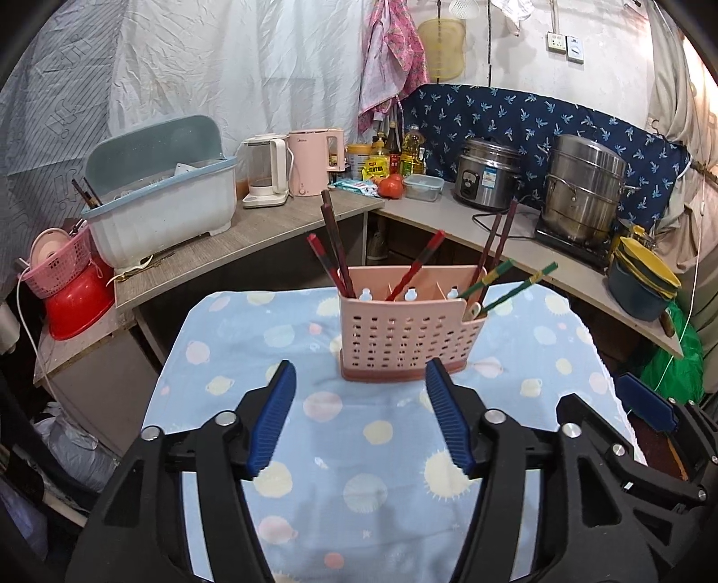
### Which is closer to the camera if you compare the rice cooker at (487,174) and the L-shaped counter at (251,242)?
L-shaped counter

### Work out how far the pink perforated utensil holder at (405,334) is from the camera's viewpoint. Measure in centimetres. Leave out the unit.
31.4

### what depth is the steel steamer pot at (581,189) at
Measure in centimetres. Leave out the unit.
55.8

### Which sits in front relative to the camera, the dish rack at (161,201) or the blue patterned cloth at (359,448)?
blue patterned cloth

